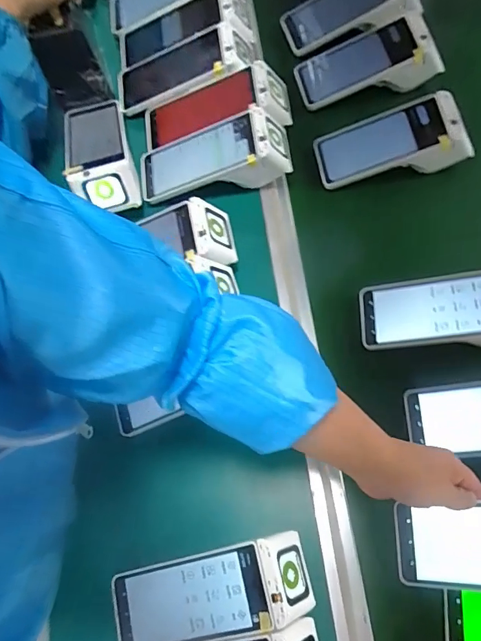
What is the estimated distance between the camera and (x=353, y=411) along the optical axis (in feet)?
1.130

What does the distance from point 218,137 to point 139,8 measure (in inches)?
11.89

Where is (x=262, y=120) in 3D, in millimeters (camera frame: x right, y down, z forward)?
(33, -247, 592)

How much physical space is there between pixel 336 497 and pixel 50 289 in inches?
14.55

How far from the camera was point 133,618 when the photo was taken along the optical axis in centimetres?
40.1

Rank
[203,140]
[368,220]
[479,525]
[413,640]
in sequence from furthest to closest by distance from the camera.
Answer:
[368,220]
[203,140]
[479,525]
[413,640]

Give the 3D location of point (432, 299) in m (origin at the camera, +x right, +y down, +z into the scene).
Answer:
(0.229, -0.021, 0.496)

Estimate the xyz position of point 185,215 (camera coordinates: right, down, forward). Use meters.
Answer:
(-0.065, -0.124, 0.567)

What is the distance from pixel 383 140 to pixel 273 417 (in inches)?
18.08

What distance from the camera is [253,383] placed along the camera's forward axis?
0.957ft

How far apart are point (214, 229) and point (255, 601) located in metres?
0.419

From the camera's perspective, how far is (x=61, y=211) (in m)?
0.226

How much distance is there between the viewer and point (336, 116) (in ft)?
2.163

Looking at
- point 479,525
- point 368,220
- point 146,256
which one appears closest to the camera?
point 146,256

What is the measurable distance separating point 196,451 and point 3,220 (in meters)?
0.352

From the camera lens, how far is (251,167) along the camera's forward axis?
1.887 ft

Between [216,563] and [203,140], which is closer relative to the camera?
[216,563]

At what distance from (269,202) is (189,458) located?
364mm

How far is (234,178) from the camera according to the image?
59.9cm

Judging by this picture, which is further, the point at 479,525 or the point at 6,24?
the point at 6,24

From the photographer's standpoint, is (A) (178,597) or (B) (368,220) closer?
(A) (178,597)

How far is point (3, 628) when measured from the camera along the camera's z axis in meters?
0.216

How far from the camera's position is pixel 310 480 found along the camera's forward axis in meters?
0.460
